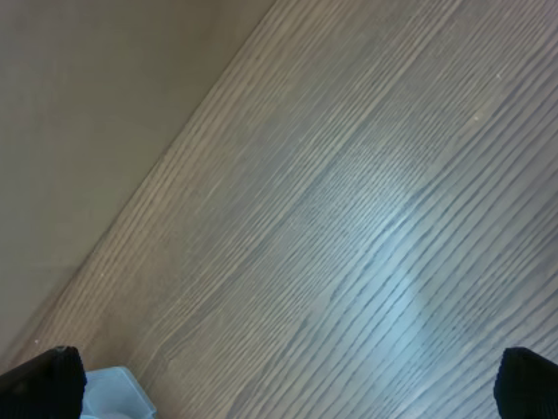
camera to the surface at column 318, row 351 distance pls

0.429 m

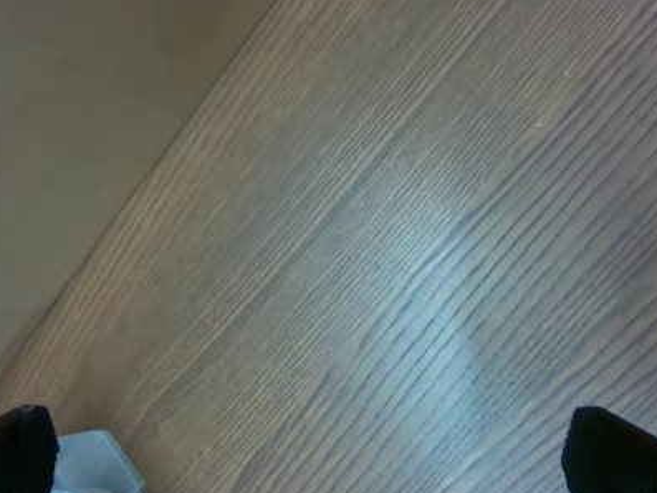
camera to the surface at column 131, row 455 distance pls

0.495 m

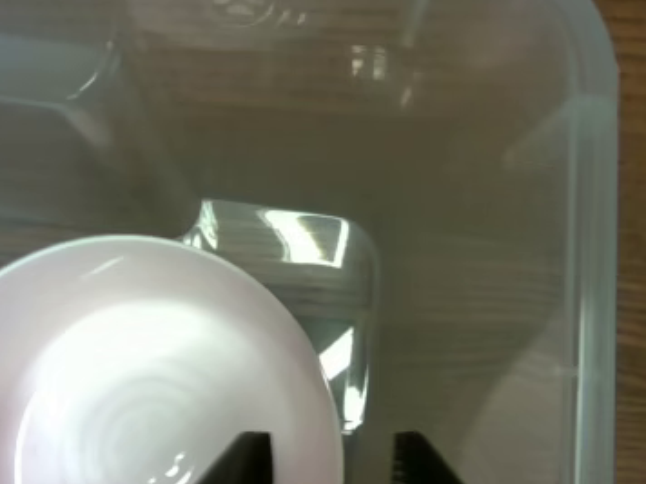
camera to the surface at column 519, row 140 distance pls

0.110 m

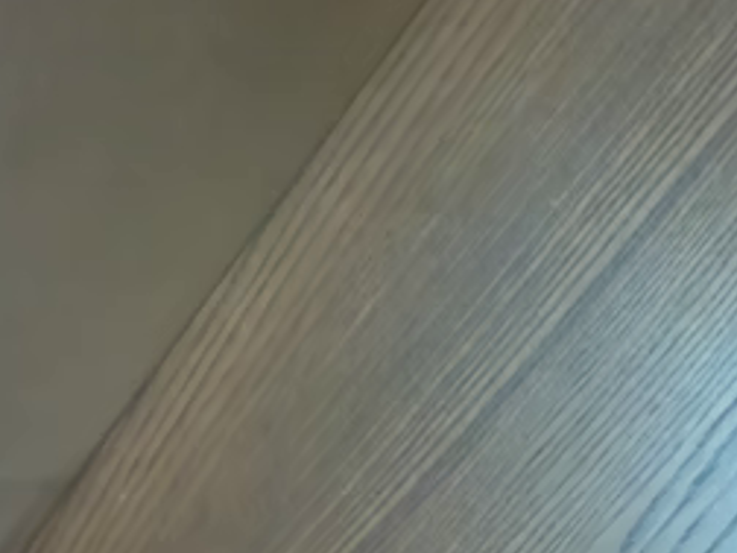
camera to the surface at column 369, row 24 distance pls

0.497 m

